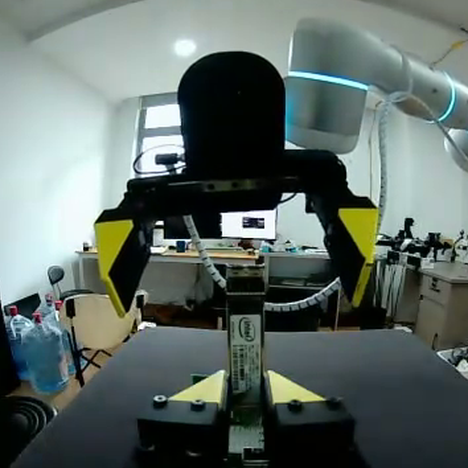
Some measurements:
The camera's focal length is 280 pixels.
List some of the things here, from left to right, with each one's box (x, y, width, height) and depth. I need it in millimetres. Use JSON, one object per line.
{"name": "black chair", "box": [48, 266, 47, 34], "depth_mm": 1924}
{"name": "beige chair", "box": [59, 293, 84, 93], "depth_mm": 1249}
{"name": "computer monitor", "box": [221, 210, 55, 31], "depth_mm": 2733}

